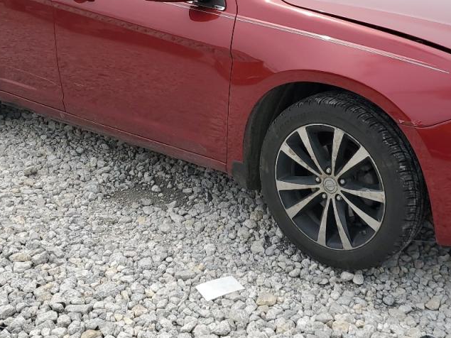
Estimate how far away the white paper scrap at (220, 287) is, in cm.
313.3
